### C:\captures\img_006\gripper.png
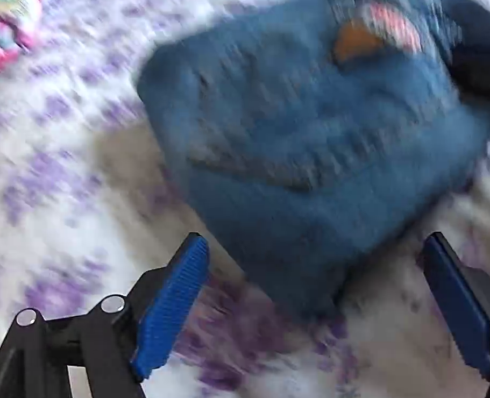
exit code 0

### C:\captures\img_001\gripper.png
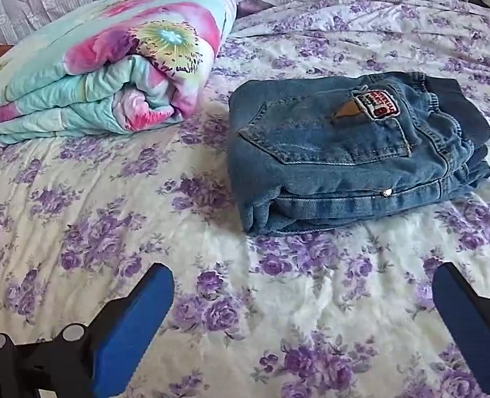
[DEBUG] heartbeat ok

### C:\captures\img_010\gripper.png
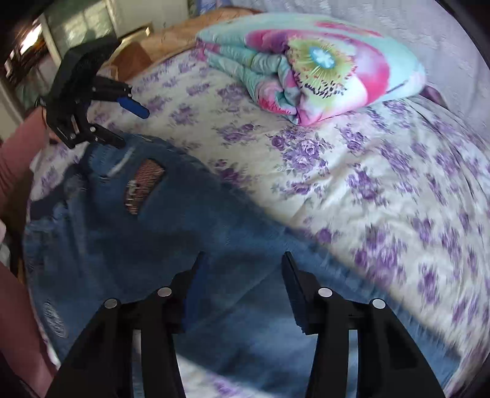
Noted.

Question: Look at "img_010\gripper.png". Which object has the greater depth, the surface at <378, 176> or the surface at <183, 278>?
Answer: surface at <378, 176>

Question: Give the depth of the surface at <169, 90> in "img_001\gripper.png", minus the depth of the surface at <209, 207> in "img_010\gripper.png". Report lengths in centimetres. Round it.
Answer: 15

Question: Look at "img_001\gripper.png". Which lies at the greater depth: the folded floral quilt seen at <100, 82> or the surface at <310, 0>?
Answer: surface at <310, 0>

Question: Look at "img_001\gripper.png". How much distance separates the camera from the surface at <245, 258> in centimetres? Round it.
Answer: 22

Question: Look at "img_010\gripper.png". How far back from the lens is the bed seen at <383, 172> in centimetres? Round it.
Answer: 19

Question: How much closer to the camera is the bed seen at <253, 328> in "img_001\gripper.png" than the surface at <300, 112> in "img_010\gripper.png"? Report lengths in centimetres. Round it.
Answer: 4

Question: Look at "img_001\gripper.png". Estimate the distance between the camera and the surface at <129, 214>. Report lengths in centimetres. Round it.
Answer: 25

